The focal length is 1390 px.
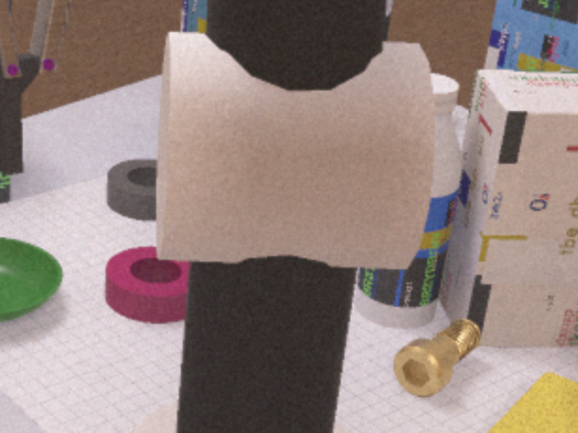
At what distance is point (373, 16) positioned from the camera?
1.799 ft

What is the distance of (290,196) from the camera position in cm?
53.7

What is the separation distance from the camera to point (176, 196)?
531 mm

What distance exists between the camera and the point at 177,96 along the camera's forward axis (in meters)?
0.530

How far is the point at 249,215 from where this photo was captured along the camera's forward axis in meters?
0.540

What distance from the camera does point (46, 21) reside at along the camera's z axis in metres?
0.530

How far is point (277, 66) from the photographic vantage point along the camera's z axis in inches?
21.14

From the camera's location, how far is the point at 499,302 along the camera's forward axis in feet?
2.693
